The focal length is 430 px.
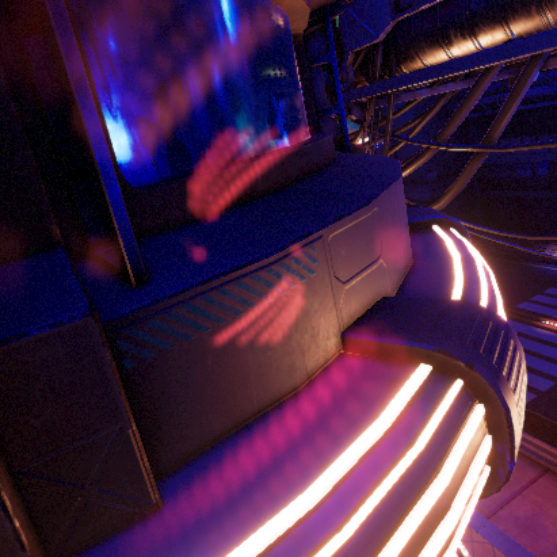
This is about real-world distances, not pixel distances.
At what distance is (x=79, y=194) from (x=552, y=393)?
1810 cm

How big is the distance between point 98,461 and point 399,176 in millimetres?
2513

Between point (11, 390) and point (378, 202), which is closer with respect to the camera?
point (11, 390)

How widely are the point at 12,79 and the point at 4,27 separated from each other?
19cm

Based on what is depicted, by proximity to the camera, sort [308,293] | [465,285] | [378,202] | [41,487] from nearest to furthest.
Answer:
[41,487] < [308,293] < [378,202] < [465,285]

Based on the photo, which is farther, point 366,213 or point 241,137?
point 241,137

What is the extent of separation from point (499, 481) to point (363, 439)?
0.85m

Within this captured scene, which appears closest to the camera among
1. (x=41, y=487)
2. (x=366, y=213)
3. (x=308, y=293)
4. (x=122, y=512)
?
(x=41, y=487)

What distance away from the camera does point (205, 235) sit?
201cm

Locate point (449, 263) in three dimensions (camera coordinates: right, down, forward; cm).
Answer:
(119, -12, 312)

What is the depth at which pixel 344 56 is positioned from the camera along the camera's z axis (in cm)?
759

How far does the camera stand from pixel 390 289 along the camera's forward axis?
2733 mm

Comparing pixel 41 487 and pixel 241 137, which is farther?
pixel 241 137

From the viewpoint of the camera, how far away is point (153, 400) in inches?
62.9

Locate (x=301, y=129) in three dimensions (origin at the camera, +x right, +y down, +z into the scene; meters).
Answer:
(0.18, -1.23, 3.48)

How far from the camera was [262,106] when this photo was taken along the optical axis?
9.23ft

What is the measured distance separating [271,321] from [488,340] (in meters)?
1.02

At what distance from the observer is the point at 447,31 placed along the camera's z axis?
20.7 feet

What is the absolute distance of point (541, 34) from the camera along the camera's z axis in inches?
191

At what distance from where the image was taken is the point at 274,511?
56.7 inches

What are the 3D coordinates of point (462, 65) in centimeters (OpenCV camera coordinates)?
(244, -286, 576)

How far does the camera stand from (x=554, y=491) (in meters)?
12.2

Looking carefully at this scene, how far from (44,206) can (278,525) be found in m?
1.40
